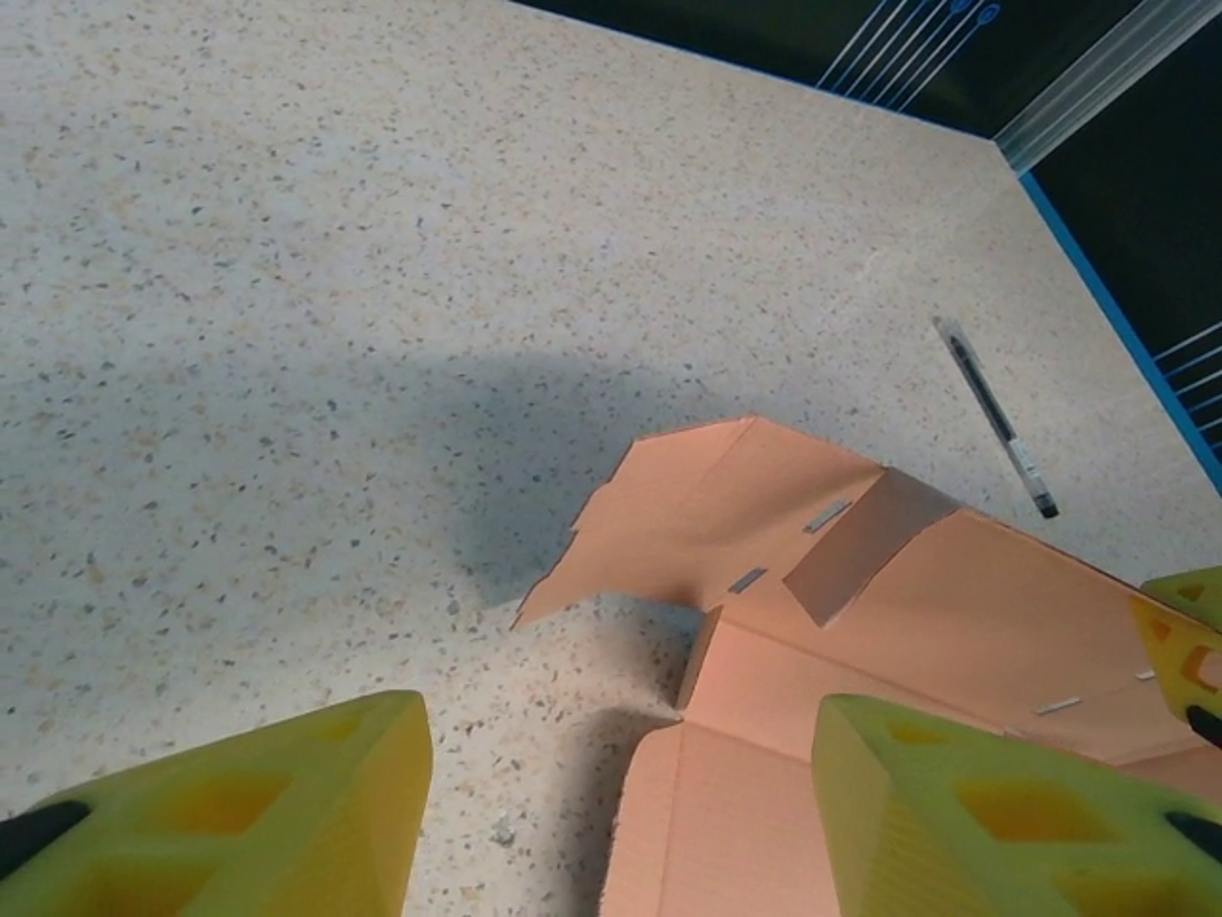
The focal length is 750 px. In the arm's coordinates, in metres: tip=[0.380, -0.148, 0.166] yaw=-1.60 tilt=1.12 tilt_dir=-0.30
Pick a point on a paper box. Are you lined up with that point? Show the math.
Paper box: at (842, 577)
Spot straight below the gripper: (357, 839)
Offset right in the picture ~ 0.112 m
Offset up in the picture ~ 0.070 m
Picture right, in the arm's axes = (cos(yaw), sin(yaw)) = (cos(-1.60), sin(-1.60)) = (-0.029, -1.000)
Picture up, in the arm's axes = (-sin(yaw), cos(yaw)) = (1.000, -0.029)
Move = offset right * picture right + offset up * picture up = 0.112 * (-0.029, -1.000) + 0.070 * (1.000, -0.029) = (0.067, -0.114) m
Goal = tip + move = (0.380, -0.148) + (0.067, -0.114) = (0.447, -0.262) m
Distance to move = sqrt(0.067**2 + (-0.114)**2) = 0.132 m
Lined up (within 0.02 m)? 0.132 >= 0.02, so no
